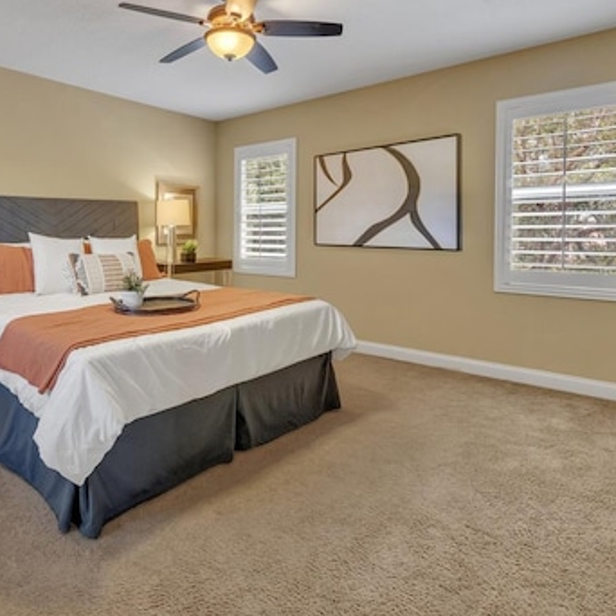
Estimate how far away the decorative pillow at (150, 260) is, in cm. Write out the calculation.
Endpoints: (147, 239), (155, 279)
True size ~ 37.2 cm
Size in the image = sqrt((155 - 147)**2 + (279 - 239)**2) = 41 px
Focal length ~ 500 px
Depth = focal length * true size / size in the image = 500 * 37.2 / 41 = 453.7 cm
